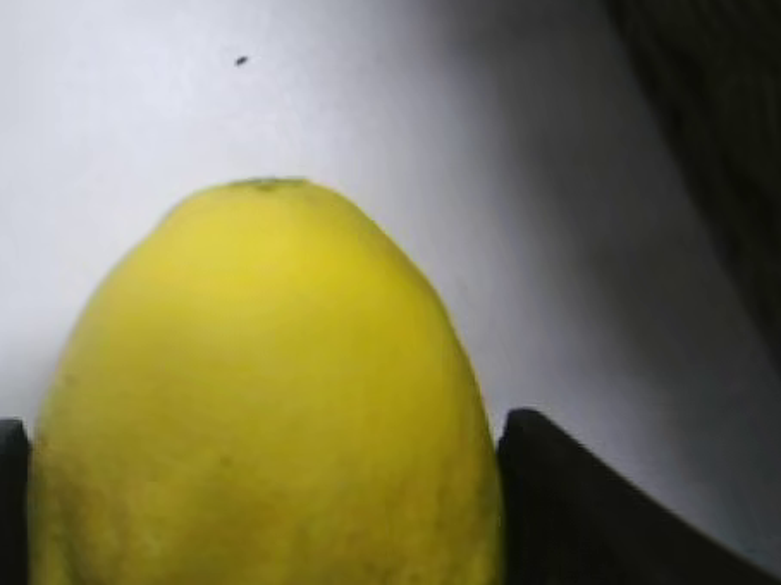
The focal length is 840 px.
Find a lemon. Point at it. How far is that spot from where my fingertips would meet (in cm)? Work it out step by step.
Where the fingertips would meet: at (271, 489), depth ≈ 12.1 cm
Lemon: at (265, 489), depth ≈ 8.4 cm
Ahead = object depth - fingertip depth = 8.4 - 12.1 = -3.7 cm
Right of the fingertips ≈ 0.0 cm
Down from the fingertips ≈ -0.8 cm
Straight-line distance = sqrt(ahead^2 + right^2 + down^2) = sqrt((-3.7)^2 + 0.0^2 + (-0.8)^2) = 3.8 cm
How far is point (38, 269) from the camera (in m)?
0.14
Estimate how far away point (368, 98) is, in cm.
14.1
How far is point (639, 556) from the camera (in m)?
0.08
